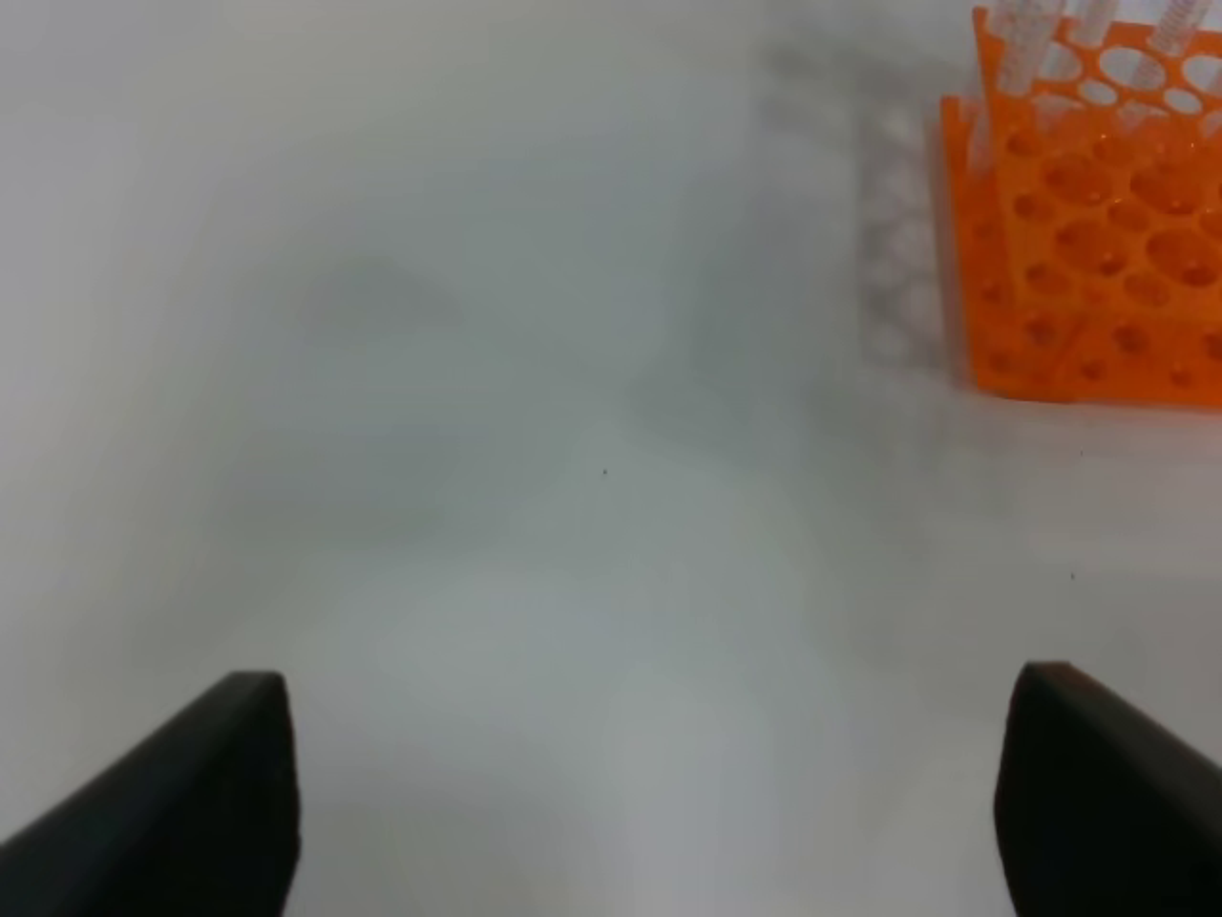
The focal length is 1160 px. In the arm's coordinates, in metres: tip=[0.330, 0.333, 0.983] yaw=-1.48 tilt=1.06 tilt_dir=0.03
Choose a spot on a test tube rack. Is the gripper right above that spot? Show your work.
Test tube rack: pixel (1087, 247)
Going straight down, the gripper lands: below the picture
Error right in the picture ≈ 0.197 m
Error up in the picture ≈ 0.289 m
Picture right, in the arm's axes = (cos(yaw), sin(yaw)) = (cos(-1.48), sin(-1.48)) = (0.091, -0.996)
Picture up, in the arm's axes = (-sin(yaw), cos(yaw)) = (0.996, 0.091)
Move = error right × picture right + error up × picture up = 0.197 × (0.091, -0.996) + 0.289 × (0.996, 0.091) = (0.306, -0.170) m
New position = tip + move = (0.330, 0.333) + (0.306, -0.170) = (0.636, 0.163) m
Distance to move = √(0.306² + (-0.170)²) = 0.350 m
Lined up (within 0.02 m)? 0.350 ≥ 0.02, so no
